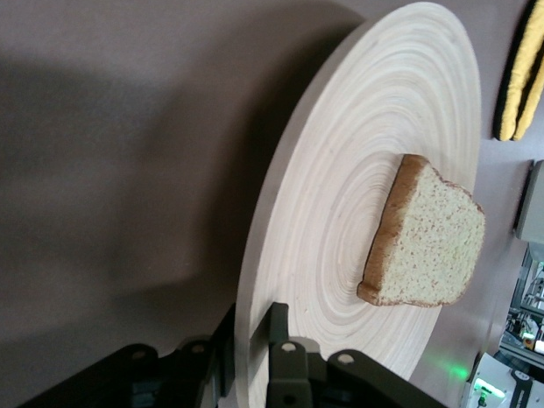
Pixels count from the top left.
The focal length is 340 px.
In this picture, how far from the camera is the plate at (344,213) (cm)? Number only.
22.0
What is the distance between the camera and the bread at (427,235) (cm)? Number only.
28.2
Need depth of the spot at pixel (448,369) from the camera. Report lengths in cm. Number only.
72.9
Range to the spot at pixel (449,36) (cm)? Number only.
20.8
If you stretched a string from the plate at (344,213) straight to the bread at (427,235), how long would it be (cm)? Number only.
10.5
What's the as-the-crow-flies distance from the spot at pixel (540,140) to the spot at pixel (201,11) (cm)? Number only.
126.5
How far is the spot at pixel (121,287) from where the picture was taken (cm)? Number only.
13.5
